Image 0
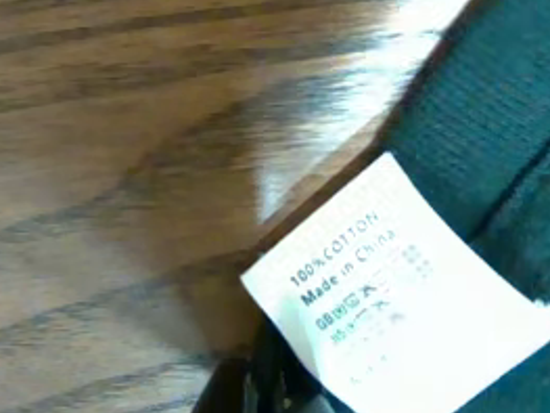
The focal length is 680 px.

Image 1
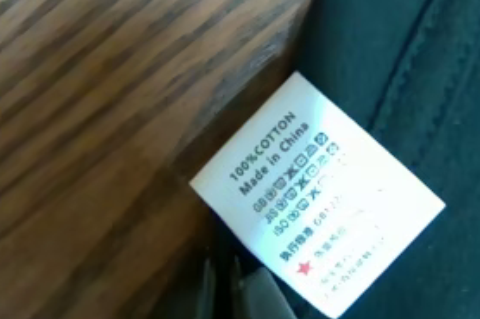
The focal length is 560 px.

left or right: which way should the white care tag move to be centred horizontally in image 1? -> left
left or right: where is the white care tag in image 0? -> right
